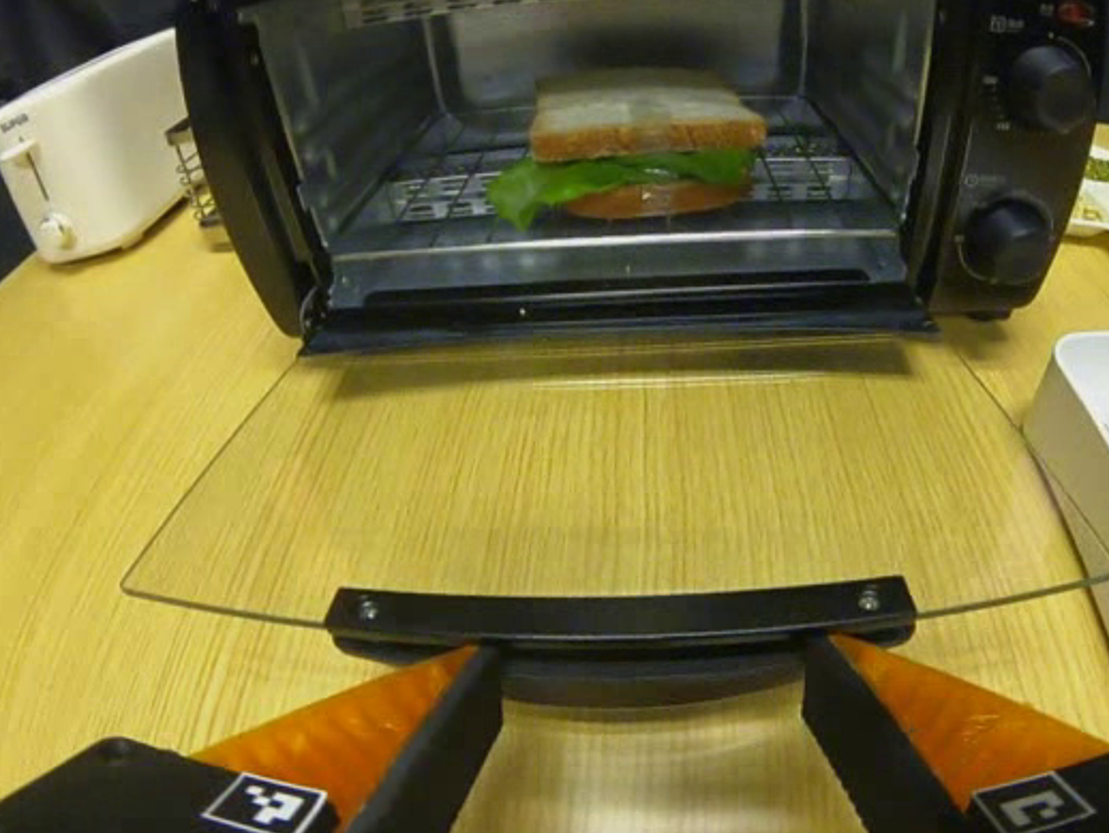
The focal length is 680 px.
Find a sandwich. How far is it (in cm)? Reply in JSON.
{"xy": [645, 138], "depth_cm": 29.7}
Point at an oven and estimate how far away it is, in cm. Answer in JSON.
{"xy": [893, 41], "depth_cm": 24.0}
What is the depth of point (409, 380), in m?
0.30
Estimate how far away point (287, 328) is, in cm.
29.3
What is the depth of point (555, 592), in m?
0.22
